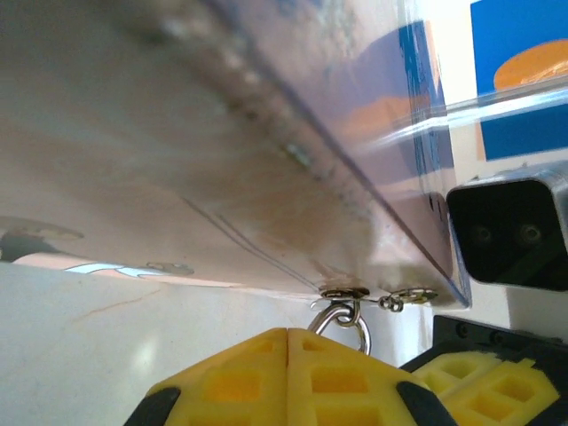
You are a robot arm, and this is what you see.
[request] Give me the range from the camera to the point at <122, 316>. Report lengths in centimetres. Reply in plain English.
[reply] From the viewpoint of this photo, the point at <122, 316> is 10.4 centimetres away.
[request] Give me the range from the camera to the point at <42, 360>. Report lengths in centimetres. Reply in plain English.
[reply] From the viewpoint of this photo, the point at <42, 360> is 8.4 centimetres away.
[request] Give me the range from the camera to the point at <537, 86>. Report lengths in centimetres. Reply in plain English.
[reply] From the viewpoint of this photo, the point at <537, 86> is 70.7 centimetres away.
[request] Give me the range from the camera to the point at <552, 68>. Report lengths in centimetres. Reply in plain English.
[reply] From the viewpoint of this photo, the point at <552, 68> is 66.6 centimetres away.
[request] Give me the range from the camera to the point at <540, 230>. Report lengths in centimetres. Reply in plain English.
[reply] From the viewpoint of this photo, the point at <540, 230> is 11.9 centimetres away.
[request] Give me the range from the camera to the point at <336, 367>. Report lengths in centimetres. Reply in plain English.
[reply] From the viewpoint of this photo, the point at <336, 367> is 7.0 centimetres away.
